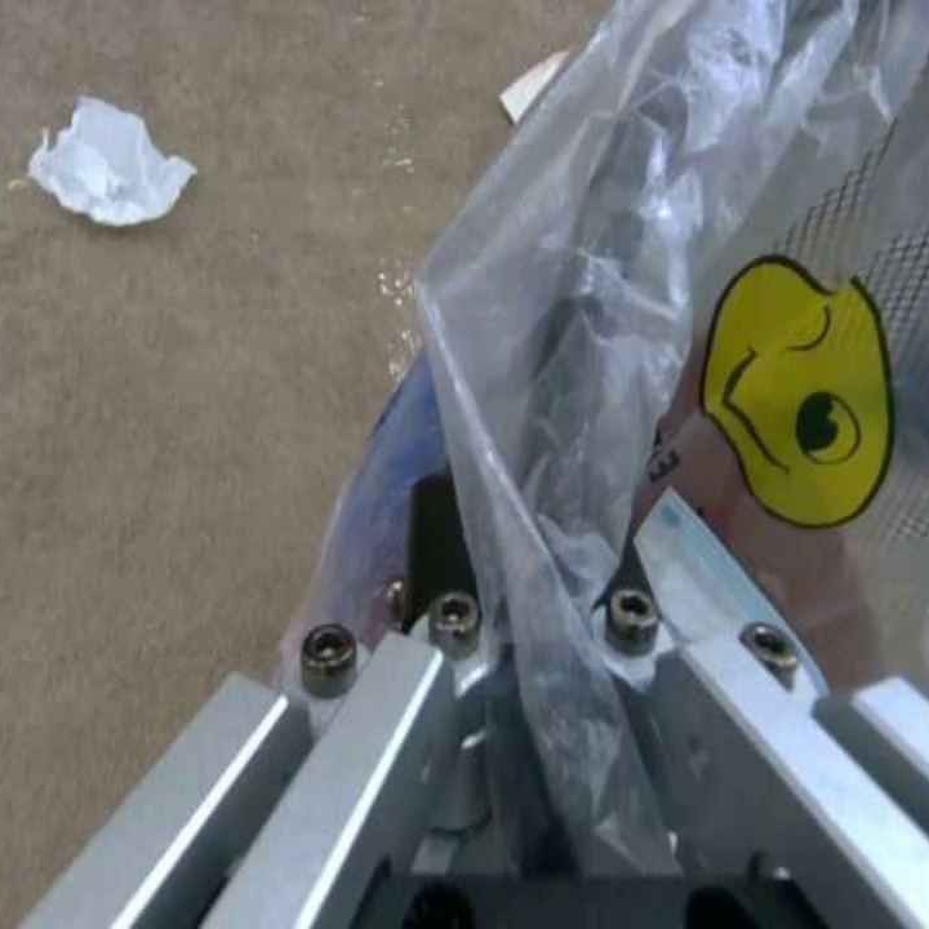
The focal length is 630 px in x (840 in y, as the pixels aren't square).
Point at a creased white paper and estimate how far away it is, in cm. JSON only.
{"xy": [103, 169], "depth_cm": 49.3}
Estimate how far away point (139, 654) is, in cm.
39.0
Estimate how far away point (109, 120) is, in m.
0.512
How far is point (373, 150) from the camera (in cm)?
56.9
